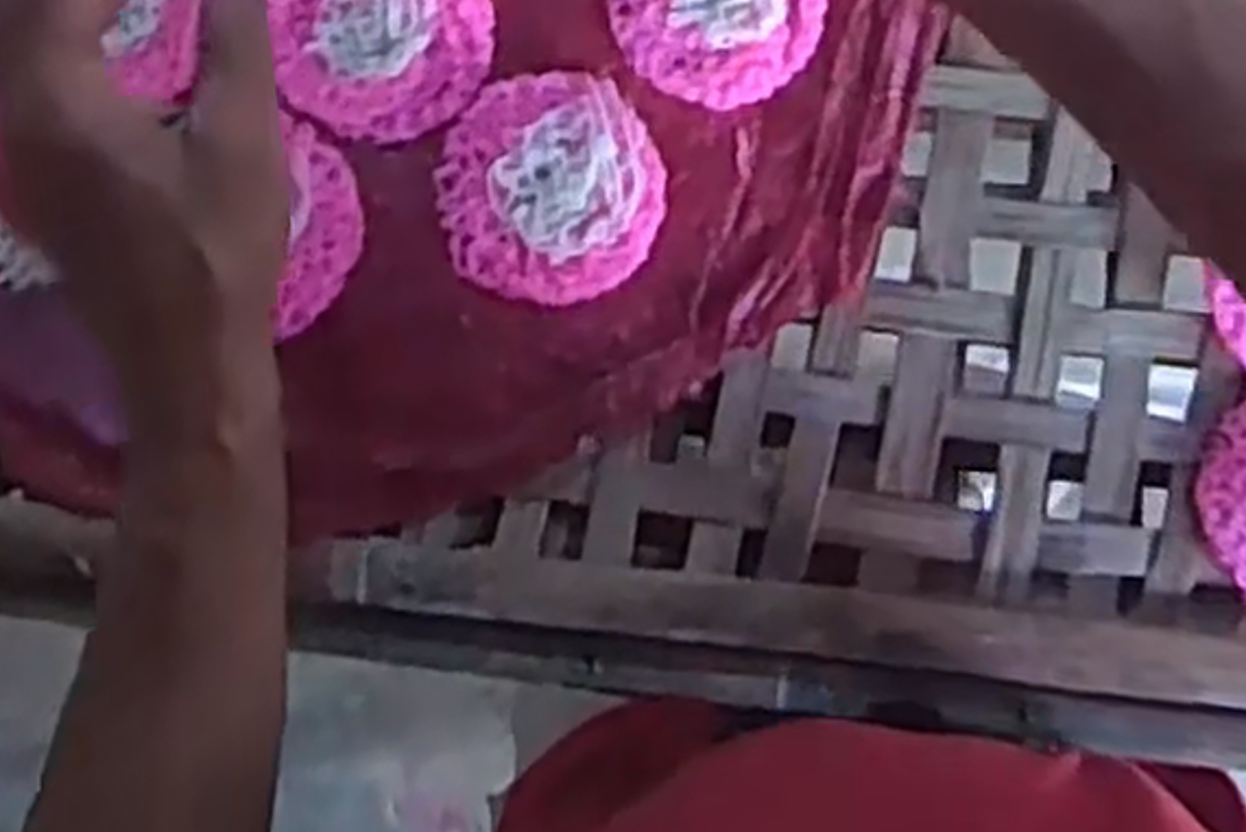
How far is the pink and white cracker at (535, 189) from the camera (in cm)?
55.2
